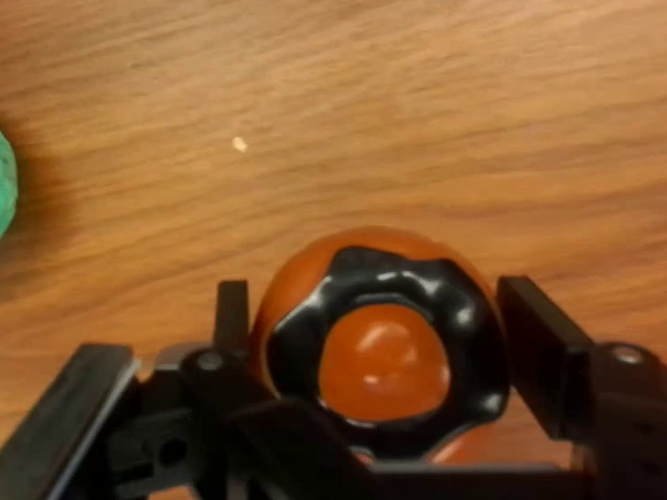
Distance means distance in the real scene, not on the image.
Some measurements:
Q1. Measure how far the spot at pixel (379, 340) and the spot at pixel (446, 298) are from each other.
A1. 0.017 m

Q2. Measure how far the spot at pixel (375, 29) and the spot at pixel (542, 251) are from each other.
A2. 0.092 m

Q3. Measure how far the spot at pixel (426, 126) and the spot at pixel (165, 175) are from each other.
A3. 0.092 m

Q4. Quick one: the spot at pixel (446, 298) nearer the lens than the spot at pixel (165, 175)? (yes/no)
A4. yes

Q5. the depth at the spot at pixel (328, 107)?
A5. 0.230 m

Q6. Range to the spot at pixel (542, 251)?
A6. 0.230 m

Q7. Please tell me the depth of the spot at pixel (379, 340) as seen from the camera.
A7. 0.151 m

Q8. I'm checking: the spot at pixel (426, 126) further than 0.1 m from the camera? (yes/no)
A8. yes

